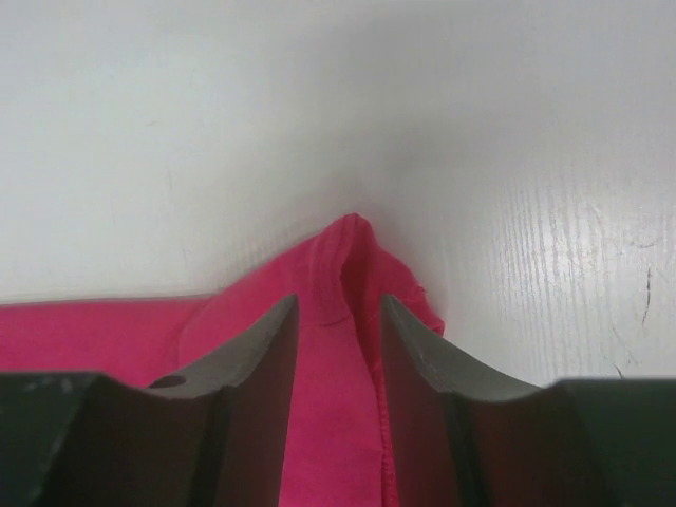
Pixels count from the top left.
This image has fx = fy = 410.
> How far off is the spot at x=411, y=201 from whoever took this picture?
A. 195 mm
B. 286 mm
A
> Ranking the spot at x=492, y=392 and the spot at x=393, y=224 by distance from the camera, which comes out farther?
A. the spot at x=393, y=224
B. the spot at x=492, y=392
A
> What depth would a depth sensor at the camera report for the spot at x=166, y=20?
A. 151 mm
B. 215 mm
B
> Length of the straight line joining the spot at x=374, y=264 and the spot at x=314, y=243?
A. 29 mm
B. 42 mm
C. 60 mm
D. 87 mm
A
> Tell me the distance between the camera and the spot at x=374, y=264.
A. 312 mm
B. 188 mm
B
